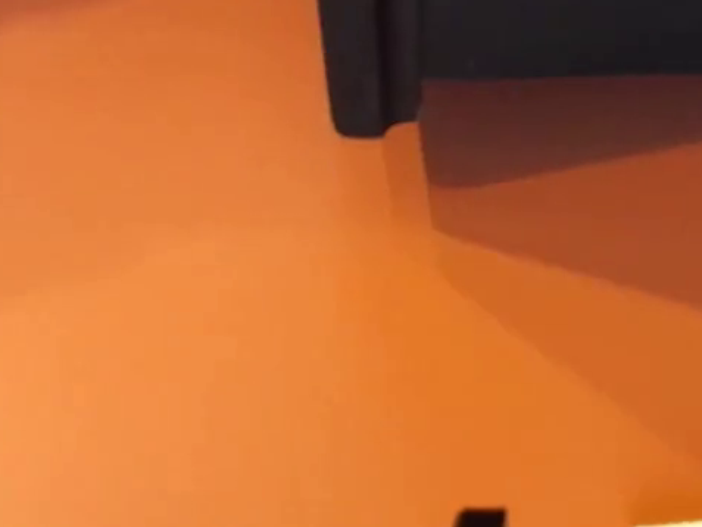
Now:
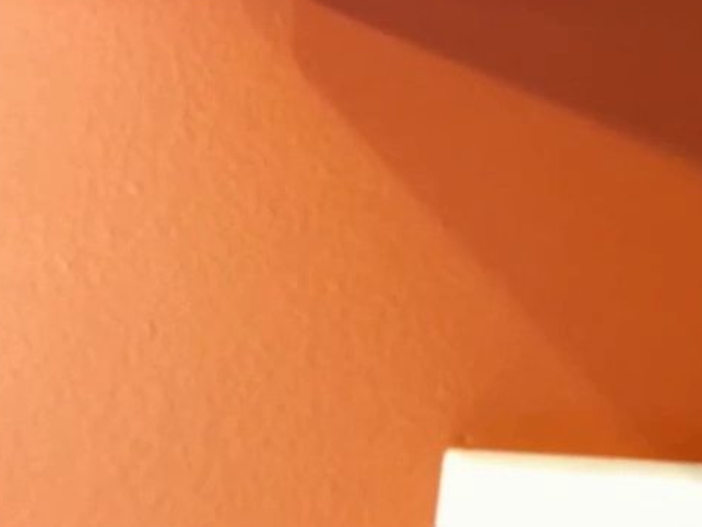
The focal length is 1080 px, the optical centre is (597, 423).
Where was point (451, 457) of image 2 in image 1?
out of view
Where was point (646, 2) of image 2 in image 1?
[670, 211]
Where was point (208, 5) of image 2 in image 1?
[369, 245]
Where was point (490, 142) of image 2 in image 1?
[595, 318]
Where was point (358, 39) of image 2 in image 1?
[483, 258]
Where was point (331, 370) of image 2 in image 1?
[534, 489]
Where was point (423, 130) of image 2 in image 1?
[547, 316]
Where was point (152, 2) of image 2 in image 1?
[327, 247]
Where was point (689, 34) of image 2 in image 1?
out of view
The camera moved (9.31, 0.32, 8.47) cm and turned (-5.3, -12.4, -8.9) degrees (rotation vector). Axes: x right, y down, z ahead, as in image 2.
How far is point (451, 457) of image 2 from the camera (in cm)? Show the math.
In image 1: out of view, so can't triangulate
Depth by eye ≈ 18.9 cm
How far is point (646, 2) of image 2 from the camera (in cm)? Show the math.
In image 1: (670, 211)
Lens distortion: small
Corrected for the turn = (670, 211) rotated by (5.3, 12.4, 8.9) degrees = (959, 127)
Shift in x = 959 - 646 = 313 px
Pixels from centre = 959 - 597 = 362 px
Depth = (focal length · move right - pixels from centre · move ahead) / shift = (1080 · 9.31 - 362 · 8.47) / 313 = (10054.8 - 3066.14) / 313 = 6988.66 / 313 = 22.3 cm
